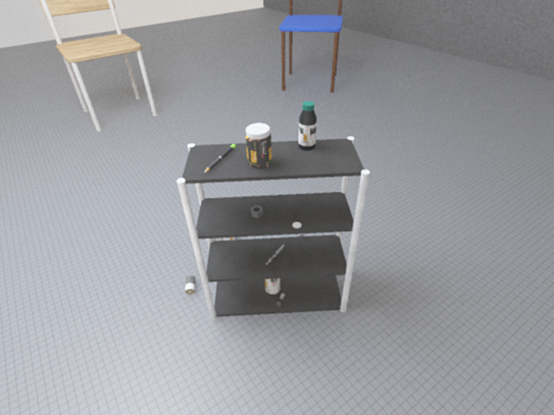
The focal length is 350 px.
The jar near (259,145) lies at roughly 0.81 metres from the camera.
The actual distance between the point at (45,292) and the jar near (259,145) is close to 1.04 metres.
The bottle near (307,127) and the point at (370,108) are 1.76 metres apart.
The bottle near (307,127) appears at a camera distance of 0.88 metres.
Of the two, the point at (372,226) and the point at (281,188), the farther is the point at (281,188).
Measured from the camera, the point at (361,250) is 1.41 metres away.
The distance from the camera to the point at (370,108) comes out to 2.46 metres.
